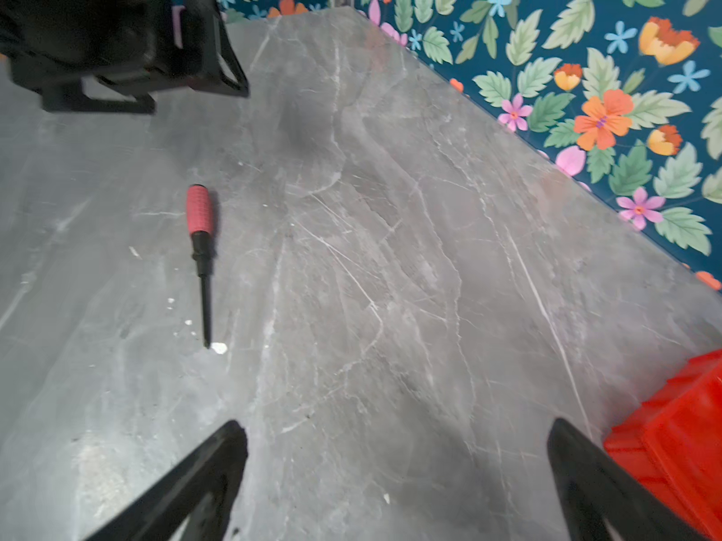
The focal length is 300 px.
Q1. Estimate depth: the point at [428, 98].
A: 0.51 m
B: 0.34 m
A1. A

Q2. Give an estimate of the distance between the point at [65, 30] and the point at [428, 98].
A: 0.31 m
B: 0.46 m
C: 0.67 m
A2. B

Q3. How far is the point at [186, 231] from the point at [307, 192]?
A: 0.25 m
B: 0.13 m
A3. B

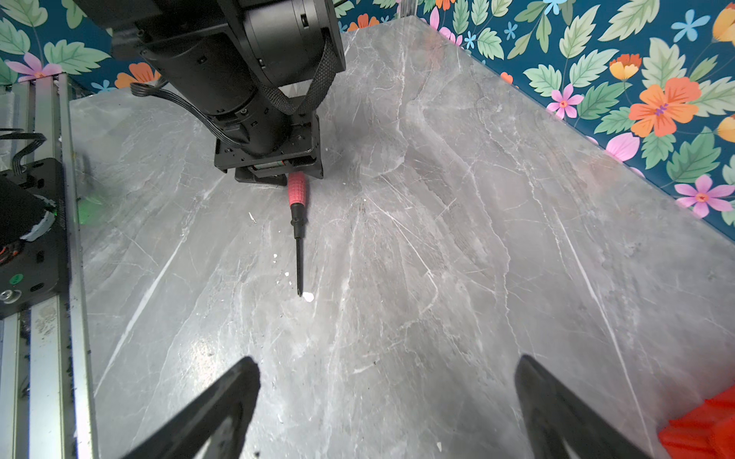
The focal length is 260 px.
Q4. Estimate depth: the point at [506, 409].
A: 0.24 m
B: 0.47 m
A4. A

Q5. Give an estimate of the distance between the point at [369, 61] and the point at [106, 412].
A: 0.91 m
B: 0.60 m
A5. B

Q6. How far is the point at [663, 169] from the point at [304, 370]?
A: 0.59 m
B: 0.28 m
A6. A

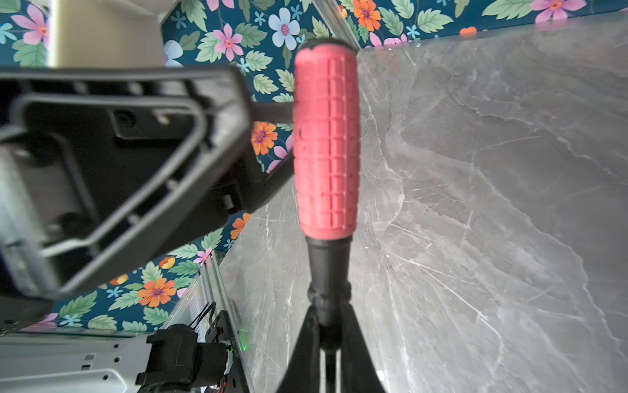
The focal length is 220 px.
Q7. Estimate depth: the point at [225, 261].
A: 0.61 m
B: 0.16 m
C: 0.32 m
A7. A

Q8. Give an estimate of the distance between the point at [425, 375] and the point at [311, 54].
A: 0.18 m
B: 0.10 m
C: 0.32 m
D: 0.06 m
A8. C

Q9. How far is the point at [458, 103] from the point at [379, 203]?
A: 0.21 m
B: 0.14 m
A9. A

